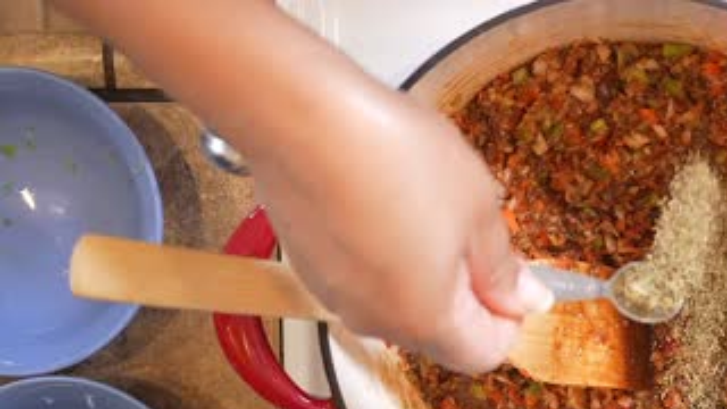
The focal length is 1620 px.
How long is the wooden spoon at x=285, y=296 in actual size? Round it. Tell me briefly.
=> Estimated 25 centimetres.
